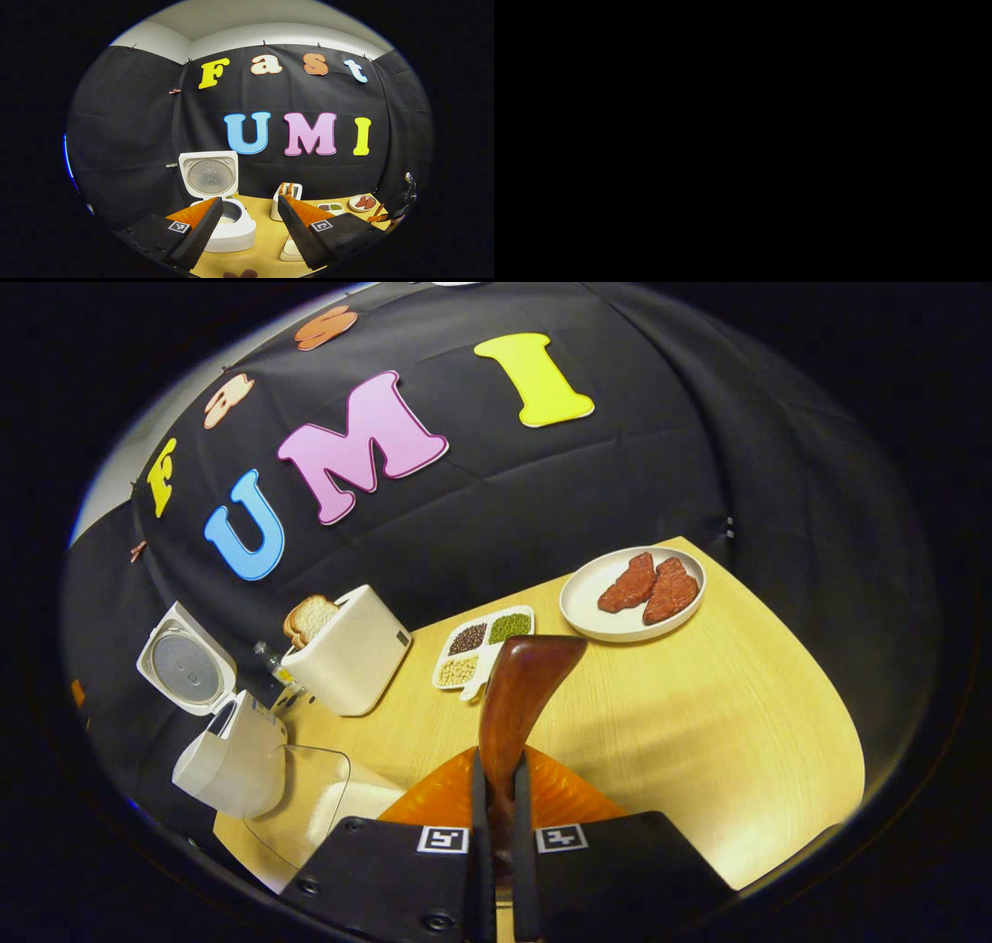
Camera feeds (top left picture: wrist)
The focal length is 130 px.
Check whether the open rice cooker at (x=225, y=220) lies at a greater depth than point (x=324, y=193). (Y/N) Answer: N
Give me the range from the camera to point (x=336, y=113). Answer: 64.0 cm
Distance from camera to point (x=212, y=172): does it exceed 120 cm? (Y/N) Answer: N
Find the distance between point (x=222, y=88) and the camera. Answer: 86.2 cm
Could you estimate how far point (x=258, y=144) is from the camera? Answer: 81.8 cm
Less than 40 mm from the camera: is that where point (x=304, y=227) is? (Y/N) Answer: N
